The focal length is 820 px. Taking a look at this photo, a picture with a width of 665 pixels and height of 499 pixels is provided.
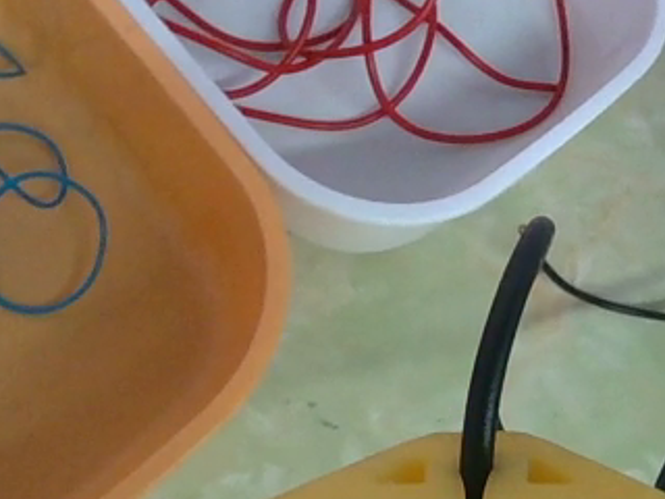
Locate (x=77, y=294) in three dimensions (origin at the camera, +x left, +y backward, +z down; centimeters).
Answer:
(7.5, -26.1, 1.3)

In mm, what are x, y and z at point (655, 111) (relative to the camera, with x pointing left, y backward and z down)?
(-133, -319, -56)

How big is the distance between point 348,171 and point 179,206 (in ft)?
0.195

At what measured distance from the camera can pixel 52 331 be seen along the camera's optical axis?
0.257 metres

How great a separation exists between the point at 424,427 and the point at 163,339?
3.37 inches

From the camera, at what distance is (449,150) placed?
0.965 feet

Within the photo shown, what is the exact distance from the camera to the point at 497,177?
22.4 centimetres

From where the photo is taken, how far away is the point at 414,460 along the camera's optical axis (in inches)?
3.34

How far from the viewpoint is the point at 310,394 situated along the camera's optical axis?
26.5 cm

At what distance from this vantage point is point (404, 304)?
0.913ft

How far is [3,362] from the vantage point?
25.3cm

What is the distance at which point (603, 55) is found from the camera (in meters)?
0.284

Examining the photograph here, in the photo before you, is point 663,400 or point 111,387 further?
point 663,400

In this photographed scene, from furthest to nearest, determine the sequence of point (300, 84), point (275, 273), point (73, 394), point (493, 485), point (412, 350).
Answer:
point (300, 84) → point (412, 350) → point (73, 394) → point (275, 273) → point (493, 485)

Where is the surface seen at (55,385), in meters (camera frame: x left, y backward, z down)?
(0.078, -0.253, 0.038)

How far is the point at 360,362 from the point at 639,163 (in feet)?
0.450

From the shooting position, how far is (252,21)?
0.300m

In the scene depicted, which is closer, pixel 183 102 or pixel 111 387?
pixel 183 102

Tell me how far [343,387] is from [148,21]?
0.125 meters

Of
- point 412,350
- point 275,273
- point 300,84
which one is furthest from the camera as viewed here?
point 300,84

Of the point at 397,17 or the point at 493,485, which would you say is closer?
the point at 493,485

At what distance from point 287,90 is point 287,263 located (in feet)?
0.338

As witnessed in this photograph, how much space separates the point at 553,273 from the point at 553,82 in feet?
0.256
